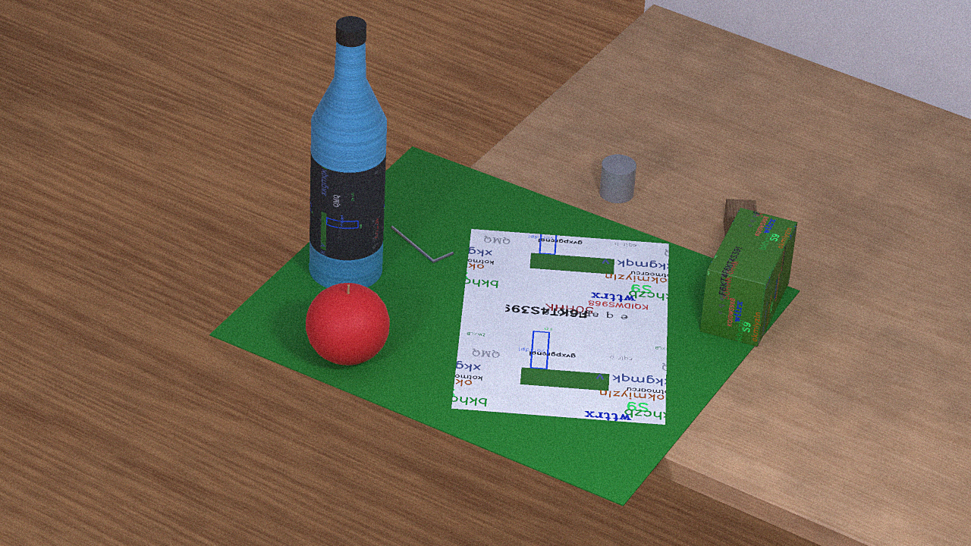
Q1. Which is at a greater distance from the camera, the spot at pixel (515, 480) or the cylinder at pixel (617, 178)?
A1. I think the spot at pixel (515, 480).

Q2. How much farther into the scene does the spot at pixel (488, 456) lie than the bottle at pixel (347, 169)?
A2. 0.89 meters farther.

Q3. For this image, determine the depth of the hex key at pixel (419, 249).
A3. 3.05 meters or so.

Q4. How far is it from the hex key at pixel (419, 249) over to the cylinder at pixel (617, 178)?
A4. About 0.24 meters apart.

